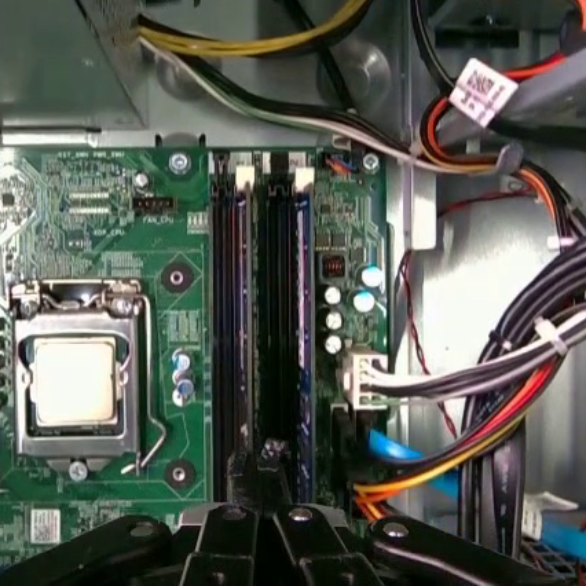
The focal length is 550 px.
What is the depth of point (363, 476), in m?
0.183
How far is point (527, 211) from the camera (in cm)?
22.7
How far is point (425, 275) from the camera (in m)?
0.226
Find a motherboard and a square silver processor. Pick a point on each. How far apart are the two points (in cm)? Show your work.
Motherboard: at (39, 341), depth ~ 20.1 cm
Square silver processor: at (73, 392), depth ~ 20.1 cm
Gap in the image plane ~ 2.3 cm
Depth gap = 20.1 - 20.1 = 0.0 cm
Straight-line distance = sqrt(gap in the image plane**2 + depth gap**2) = sqrt(2.3**2 + 0.0**2) = 2.3 cm
